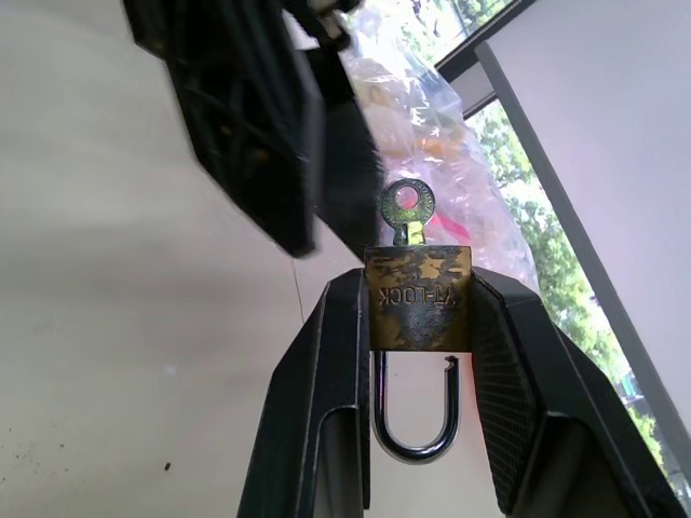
Estimate the real-world distance between pixel column 512, row 411 and pixel column 41, row 473. Report lengths in cm. Reply in plain English.
Answer: I get 17.9 centimetres.
how far is the brass padlock located at column 420, row 298 from pixel column 457, row 351 in real life
Report lengths in cm. Reply in plain English. (Use 'none' if it's out of view.)
Answer: Roughly 1.4 centimetres in a straight line.
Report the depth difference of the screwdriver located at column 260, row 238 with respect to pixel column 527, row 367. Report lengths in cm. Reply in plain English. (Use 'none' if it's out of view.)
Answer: none
camera to the key distance pls
Report lengths in cm. Reply in plain English. (Use 'none' if it's out of view.)
Answer: About 10.7 centimetres.
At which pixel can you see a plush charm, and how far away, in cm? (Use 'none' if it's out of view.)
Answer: none
